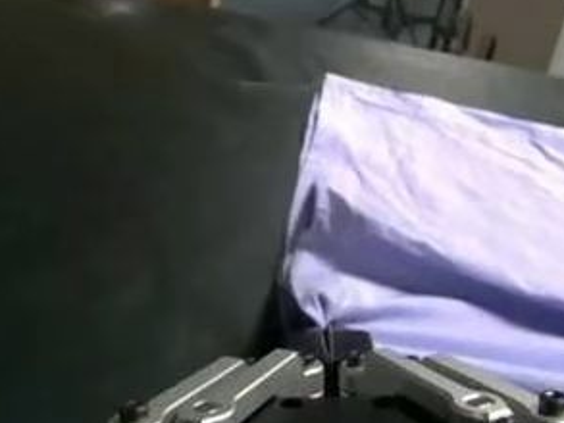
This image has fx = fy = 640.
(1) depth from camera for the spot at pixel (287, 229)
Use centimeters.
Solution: 31.0 cm.
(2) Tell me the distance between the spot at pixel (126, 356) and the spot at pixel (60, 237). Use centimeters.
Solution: 7.8 cm.
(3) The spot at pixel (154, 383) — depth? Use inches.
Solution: 8.9 in.
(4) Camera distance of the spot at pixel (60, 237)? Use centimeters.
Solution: 28.6 cm.
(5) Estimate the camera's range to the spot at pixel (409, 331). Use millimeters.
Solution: 267 mm.
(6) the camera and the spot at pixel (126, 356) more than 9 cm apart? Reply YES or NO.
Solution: YES.
